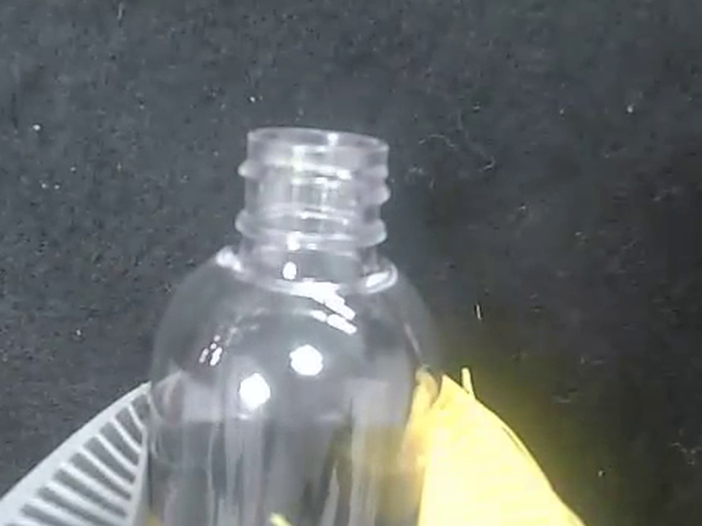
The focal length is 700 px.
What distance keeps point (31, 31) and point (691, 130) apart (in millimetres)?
132

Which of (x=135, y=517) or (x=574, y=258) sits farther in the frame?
(x=574, y=258)

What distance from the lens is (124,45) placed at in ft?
0.463

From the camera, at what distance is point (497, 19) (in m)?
0.141

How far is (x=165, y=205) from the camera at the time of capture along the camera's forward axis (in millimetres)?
146

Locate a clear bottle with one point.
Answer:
(312, 266)

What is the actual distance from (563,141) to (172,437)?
3.73 inches

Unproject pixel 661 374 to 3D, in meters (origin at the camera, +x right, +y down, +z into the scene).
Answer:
(0.064, 0.023, 0.151)

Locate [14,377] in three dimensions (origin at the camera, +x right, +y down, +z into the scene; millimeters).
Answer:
(-76, 26, 151)

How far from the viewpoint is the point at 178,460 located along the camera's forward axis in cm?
9.8

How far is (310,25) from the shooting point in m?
0.141

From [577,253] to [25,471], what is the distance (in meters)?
0.131

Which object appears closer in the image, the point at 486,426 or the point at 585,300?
the point at 486,426

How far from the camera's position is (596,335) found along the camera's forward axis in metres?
0.150

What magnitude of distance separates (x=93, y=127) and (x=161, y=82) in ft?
0.056

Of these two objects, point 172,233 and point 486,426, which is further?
point 172,233

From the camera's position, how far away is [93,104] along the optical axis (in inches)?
5.63

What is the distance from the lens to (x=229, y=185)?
0.477 feet
